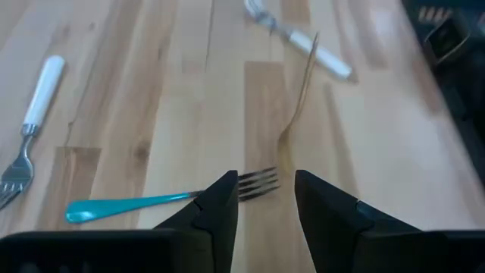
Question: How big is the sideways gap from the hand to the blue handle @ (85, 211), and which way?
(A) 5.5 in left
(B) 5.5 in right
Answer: A

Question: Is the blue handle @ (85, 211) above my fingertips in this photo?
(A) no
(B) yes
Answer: A

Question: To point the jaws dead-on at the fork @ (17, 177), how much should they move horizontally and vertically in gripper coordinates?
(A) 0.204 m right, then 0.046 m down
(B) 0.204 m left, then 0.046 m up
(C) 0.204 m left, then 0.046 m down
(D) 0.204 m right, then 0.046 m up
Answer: C

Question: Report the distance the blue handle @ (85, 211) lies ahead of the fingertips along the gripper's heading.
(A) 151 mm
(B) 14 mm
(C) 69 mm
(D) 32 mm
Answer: C

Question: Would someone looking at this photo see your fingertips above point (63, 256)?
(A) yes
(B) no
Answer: A

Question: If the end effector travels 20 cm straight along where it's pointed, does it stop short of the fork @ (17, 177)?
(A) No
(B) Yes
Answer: A

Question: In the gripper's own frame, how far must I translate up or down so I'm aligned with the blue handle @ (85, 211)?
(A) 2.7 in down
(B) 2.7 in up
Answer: A

